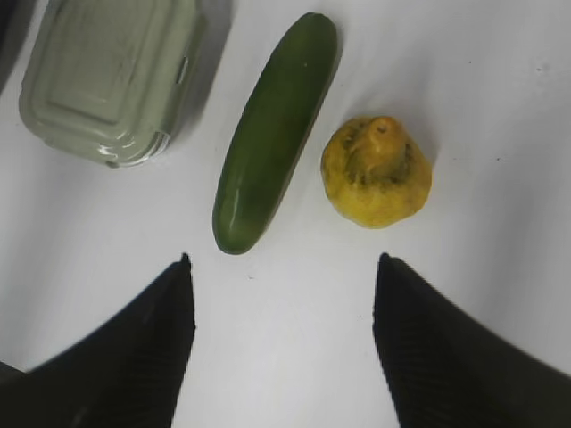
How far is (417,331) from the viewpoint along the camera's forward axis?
0.089m

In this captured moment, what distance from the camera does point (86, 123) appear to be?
27.9 cm

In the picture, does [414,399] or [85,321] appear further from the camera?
[85,321]

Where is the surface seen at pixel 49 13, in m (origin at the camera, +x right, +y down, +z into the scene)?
(-0.156, -0.120, 0.288)

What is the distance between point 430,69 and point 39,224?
324 millimetres

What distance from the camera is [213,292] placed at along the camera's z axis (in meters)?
0.332

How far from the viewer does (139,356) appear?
8.0 cm

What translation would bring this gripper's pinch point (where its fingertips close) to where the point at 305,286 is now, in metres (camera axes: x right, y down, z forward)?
(0.014, 0.040, 0.200)

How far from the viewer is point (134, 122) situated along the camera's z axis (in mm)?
277

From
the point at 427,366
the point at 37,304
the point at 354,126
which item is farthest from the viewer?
the point at 37,304

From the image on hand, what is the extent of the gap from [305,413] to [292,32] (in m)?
0.268

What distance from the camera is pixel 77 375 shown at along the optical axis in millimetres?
69

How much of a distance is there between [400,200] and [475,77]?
118 millimetres

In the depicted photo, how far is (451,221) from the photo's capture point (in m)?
0.306

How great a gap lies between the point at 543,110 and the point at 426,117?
7.6cm

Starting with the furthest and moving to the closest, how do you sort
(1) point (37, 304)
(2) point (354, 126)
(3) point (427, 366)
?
(1) point (37, 304) > (2) point (354, 126) > (3) point (427, 366)

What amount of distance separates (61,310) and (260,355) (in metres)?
0.165

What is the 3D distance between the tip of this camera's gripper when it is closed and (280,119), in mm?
183

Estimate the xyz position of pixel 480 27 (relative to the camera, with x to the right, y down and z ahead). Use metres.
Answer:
(0.134, -0.119, 0.307)

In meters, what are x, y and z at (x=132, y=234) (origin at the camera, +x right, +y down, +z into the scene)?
(-0.121, 0.028, 0.342)

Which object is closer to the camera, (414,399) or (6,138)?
(414,399)

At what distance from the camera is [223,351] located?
33.0cm

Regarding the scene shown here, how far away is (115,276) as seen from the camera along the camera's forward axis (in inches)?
13.55

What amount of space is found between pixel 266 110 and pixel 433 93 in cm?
12.0

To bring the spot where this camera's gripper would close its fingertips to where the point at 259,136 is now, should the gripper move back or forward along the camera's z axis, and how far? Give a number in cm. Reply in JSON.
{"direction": "forward", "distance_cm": 16.6}

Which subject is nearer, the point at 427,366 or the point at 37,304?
the point at 427,366

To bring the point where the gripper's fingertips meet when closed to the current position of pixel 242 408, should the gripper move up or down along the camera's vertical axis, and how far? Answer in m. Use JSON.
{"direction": "down", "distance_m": 0.131}
